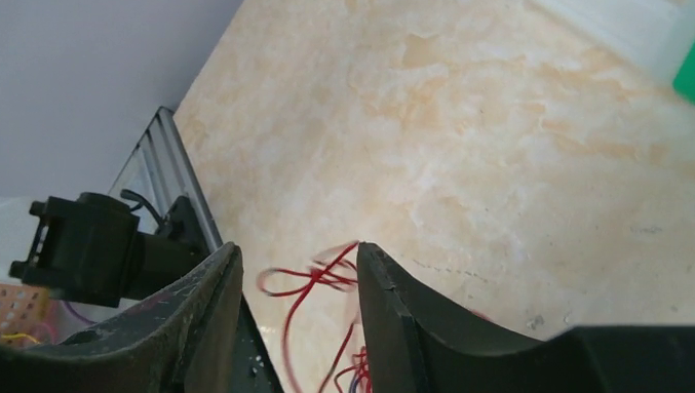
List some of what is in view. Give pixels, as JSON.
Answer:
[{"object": "red cable", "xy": [319, 273]}]

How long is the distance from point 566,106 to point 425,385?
218 mm

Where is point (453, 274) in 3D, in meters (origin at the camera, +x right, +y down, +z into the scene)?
(0.060, 0.044, 0.259)

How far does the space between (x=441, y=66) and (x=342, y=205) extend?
4.76 inches

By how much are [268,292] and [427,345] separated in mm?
305

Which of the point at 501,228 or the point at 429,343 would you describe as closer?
the point at 429,343

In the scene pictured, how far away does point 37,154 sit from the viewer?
0.59 m

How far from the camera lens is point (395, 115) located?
1.061 feet

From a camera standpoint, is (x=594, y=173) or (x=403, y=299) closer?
(x=403, y=299)

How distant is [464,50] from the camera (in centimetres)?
29.9

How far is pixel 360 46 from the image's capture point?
0.37m

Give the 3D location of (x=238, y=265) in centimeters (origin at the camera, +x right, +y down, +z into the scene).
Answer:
(-3.3, 2.1, 13.2)

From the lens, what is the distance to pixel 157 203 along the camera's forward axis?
21.56 inches

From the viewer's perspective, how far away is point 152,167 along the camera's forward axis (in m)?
0.59

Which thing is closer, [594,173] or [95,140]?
[594,173]

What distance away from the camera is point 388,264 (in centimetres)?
12.1

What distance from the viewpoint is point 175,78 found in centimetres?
62.3

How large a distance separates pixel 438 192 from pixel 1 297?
0.72m
